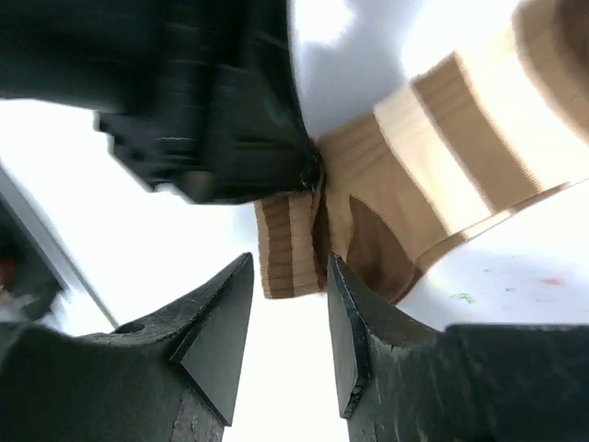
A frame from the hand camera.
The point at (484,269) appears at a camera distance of 18 centimeters.
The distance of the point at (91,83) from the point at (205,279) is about 18 centimeters.
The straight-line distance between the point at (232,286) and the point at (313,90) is 14 centimeters.
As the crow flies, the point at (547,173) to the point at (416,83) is 7 centimeters.
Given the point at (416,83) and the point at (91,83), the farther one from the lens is the point at (416,83).
